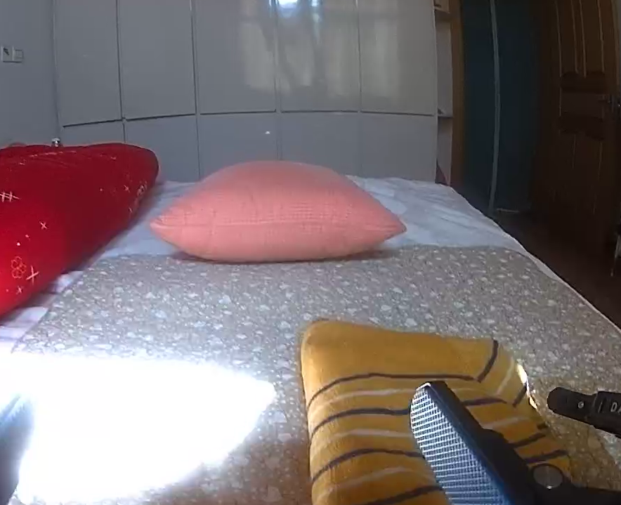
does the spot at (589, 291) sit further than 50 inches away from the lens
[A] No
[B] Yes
[B] Yes
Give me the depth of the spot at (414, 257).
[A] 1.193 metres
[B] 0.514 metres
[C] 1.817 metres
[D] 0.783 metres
[D] 0.783 metres
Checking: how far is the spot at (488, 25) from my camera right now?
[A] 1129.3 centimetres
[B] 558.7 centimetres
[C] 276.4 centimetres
[C] 276.4 centimetres
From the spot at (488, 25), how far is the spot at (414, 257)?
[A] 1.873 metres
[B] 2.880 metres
[B] 2.880 metres
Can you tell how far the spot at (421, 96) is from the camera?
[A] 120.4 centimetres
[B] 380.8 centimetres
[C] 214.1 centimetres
[C] 214.1 centimetres
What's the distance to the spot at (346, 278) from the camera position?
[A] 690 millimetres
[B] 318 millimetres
[A] 690 millimetres
